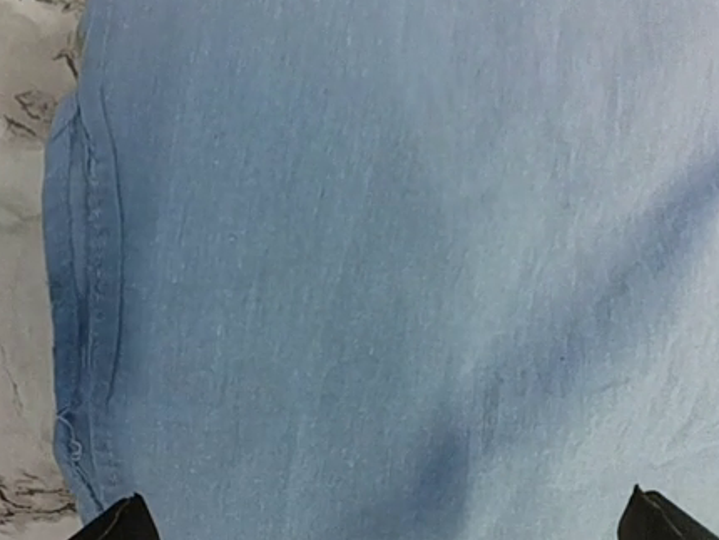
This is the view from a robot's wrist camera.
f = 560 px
Prompt: Looking from the camera, how much further away is the spot at column 540, row 296 than the spot at column 164, row 473, in m?
Response: 0.022

Prompt: Quick one: depth of the spot at column 574, row 478, in m?
Response: 0.170

Prompt: Estimate how far from the lens the spot at column 25, row 415 is. Answer in m.
Response: 0.125

